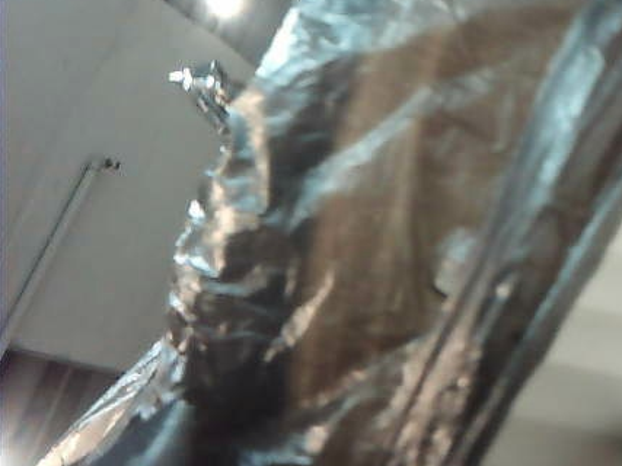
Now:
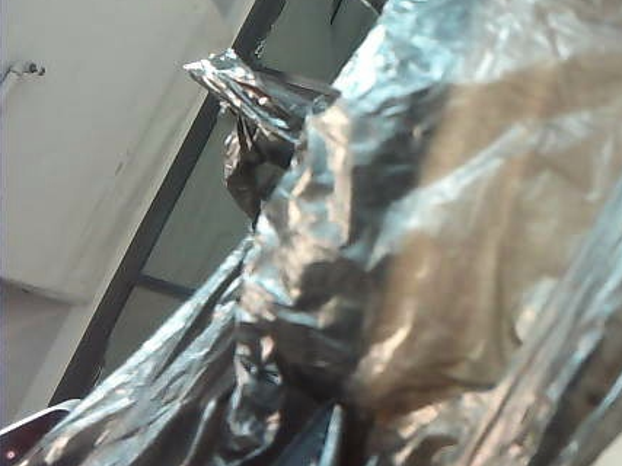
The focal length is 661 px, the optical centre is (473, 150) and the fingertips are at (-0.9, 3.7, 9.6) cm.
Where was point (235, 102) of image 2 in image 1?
[204, 109]
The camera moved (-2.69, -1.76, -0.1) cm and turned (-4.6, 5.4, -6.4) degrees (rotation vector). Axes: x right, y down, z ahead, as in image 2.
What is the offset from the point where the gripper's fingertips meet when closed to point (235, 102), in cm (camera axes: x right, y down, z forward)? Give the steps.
Match in image 1: (204, 109)
Lens distortion: small
Without the rotation = (204, 109) rotated by (4.6, -5.4, 6.4) degrees = (135, 17)
Shift in x = 135 - 235 = -100 px
Pixels from centre = 135 - 473 = -338 px
Depth = (focal length * move right - pixels from centre * move ahead) / shift = (661 * (-2.69) - (-338) * (-0.1)) / (-100) = (-1778.09 - 33.8) / (-100) = -1811.89 / (-100) = 18.1 cm
Right of the camera = (x - centre x) * depth / focal length = (235 - 473) * 18.1 / 661 = -6.5 cm
Down from the camera = (y - centre y) * depth / focal length = (102 - 150) * 18.1 / 661 = -1.3 cm
From the fingertips = (right, down, depth) - fingertips = (-6.5, -1.3, 18.1) - (-0.9, 3.7, 9.6) = (-5.6, -5.0, 8.5) cm
Is that point where the fingertips would close? no
